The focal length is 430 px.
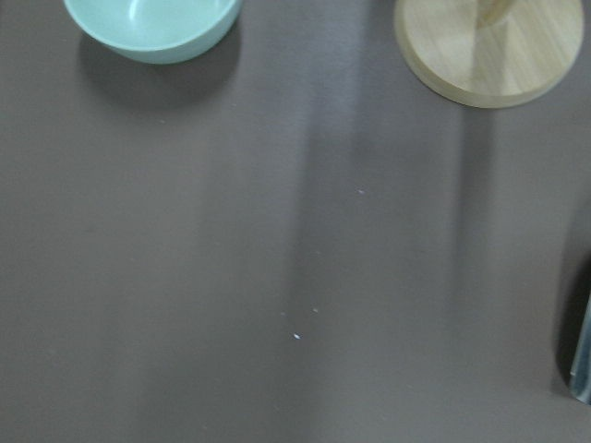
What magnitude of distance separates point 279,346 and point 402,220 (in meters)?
0.132

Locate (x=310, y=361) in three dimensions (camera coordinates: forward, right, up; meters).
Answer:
(0.311, 0.010, -0.103)

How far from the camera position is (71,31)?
0.360m

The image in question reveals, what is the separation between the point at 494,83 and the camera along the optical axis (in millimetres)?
328

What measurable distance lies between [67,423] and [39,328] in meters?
0.072

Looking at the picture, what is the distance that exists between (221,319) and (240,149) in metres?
0.133

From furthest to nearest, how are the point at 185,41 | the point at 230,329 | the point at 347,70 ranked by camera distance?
the point at 347,70 → the point at 230,329 → the point at 185,41

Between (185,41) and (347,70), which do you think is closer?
(185,41)

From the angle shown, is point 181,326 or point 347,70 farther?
point 347,70

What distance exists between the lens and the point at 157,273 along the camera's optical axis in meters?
0.324

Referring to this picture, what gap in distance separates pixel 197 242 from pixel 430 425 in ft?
0.707

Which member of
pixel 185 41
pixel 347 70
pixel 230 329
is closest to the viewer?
pixel 185 41

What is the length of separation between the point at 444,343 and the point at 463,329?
17 millimetres

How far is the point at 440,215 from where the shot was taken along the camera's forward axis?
0.326 metres

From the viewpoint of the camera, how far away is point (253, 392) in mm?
308

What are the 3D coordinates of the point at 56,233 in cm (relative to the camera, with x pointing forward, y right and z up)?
(33.1, -18.6, -1.0)

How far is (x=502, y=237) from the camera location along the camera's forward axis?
12.68 inches

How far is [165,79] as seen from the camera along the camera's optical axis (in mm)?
350

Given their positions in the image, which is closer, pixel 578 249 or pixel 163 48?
pixel 163 48

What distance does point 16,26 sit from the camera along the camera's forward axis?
362 millimetres

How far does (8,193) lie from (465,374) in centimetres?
37.5

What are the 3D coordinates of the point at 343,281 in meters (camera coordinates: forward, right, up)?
(0.320, 0.035, -0.046)

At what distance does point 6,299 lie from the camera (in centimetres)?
32.4
